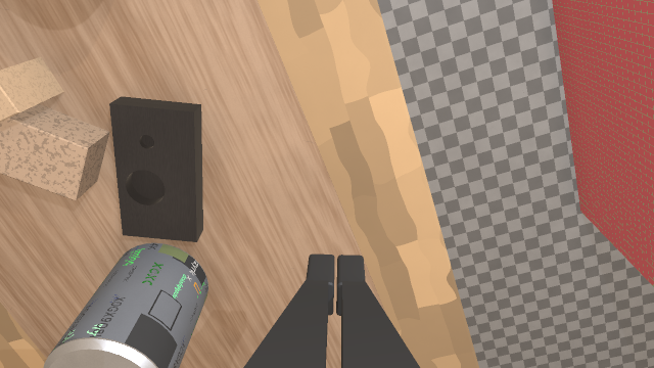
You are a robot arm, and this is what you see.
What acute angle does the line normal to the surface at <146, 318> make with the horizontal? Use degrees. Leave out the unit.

0

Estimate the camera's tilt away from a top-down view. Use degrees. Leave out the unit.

25

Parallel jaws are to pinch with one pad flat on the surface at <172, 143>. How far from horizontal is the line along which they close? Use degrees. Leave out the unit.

90

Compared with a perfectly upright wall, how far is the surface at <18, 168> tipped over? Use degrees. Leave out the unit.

90

